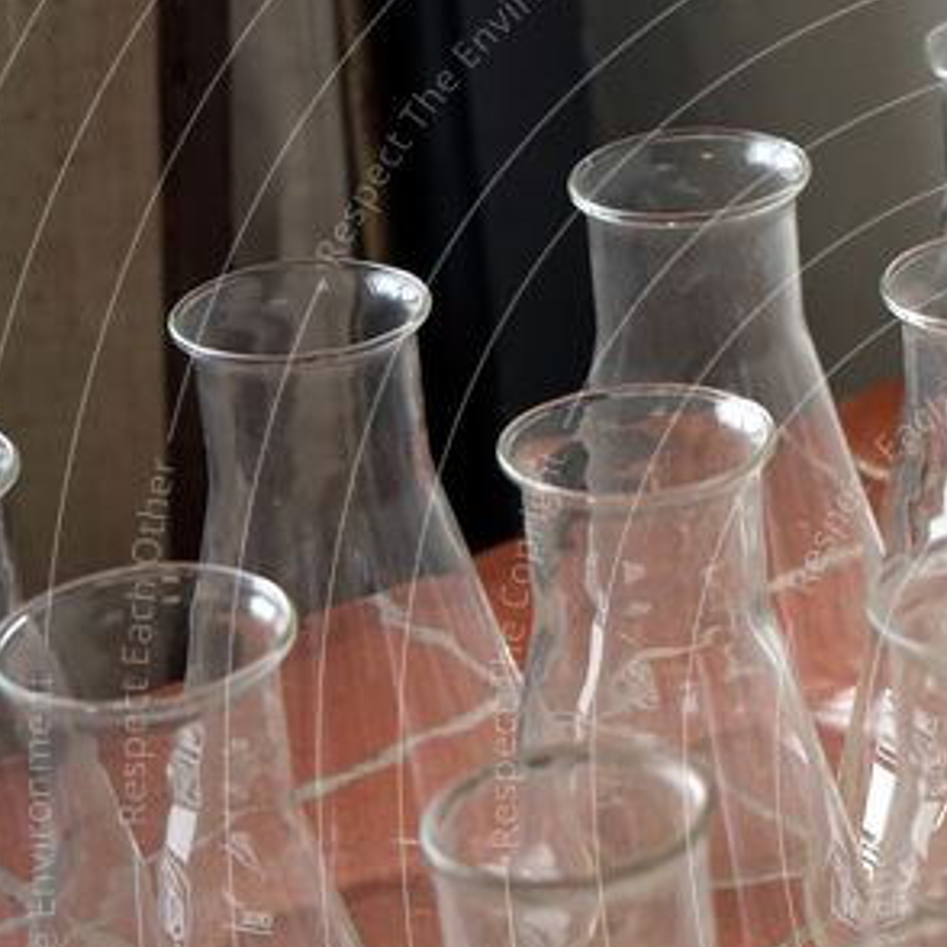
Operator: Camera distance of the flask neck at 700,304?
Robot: Approx. 101.0cm
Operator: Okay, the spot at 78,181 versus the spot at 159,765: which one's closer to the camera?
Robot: The spot at 159,765
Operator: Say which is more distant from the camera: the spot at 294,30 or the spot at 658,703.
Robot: The spot at 294,30
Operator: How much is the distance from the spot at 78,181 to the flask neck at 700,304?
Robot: Approx. 39.9cm
